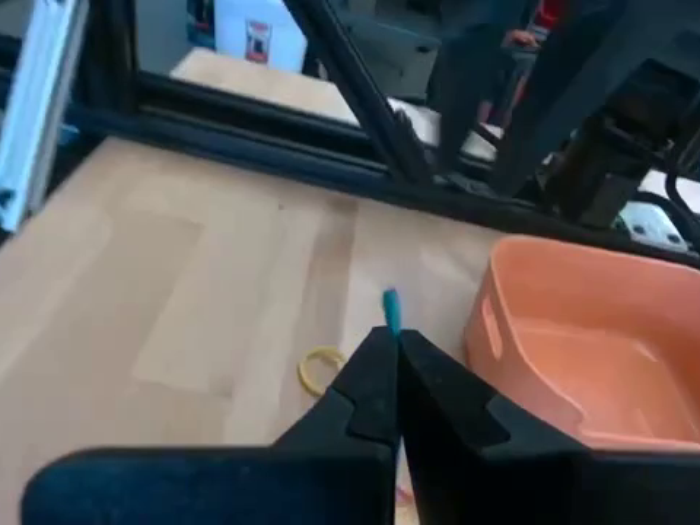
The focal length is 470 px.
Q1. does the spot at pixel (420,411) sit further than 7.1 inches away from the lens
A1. No

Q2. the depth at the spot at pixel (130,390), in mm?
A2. Looks like 204 millimetres.

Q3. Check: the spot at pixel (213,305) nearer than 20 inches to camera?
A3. Yes

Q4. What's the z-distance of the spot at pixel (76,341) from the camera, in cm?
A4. 21.5 centimetres from the camera.

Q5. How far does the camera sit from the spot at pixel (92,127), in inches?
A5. The depth is 12.7 inches.

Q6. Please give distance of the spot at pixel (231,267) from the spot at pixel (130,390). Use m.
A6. Around 0.089 metres.

